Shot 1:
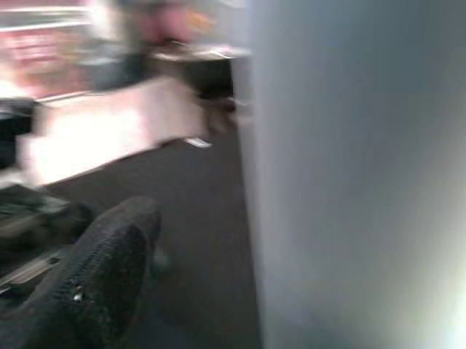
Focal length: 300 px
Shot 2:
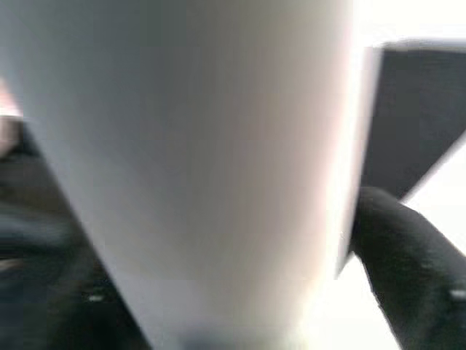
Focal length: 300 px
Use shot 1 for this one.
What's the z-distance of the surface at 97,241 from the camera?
7.2 centimetres.
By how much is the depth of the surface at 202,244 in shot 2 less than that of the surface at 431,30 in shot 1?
3.8 centimetres.
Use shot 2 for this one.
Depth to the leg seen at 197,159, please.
4.4 centimetres.
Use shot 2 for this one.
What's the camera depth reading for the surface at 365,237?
7.3 centimetres.
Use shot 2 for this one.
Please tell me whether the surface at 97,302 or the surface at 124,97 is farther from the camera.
The surface at 97,302.
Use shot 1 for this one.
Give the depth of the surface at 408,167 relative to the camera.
10.1 centimetres.
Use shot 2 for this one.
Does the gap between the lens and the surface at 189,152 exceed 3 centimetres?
Yes.
